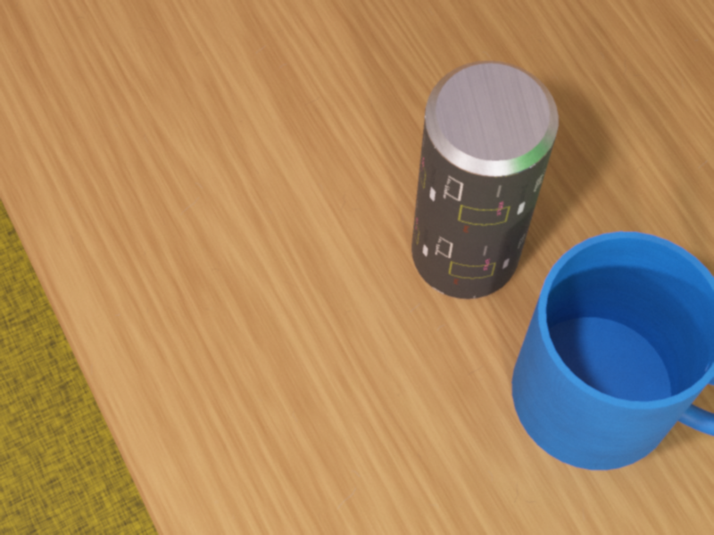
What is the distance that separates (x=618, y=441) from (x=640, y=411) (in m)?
0.043

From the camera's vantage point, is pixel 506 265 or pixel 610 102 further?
pixel 610 102

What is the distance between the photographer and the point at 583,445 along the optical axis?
1.780 feet

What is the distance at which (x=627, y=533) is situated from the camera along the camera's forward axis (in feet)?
1.838

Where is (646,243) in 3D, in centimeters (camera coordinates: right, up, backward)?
(12.0, 1.0, -52.0)

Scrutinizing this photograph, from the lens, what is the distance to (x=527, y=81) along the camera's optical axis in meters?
0.500

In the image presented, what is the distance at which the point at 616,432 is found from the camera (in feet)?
1.694

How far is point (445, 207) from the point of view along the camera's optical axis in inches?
20.63

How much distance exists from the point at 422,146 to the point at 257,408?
153 mm

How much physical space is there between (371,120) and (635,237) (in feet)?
0.590

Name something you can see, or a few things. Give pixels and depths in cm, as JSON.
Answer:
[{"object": "can", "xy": [480, 176], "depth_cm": 48.8}]

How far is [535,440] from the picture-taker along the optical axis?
0.575 m

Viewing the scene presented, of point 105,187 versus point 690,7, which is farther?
point 690,7

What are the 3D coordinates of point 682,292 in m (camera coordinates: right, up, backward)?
(0.139, -0.010, -0.535)

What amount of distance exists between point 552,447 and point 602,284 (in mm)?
77

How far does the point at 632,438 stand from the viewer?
0.525m

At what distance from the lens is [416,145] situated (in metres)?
0.641

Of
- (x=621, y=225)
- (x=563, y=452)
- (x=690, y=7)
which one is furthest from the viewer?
(x=690, y=7)
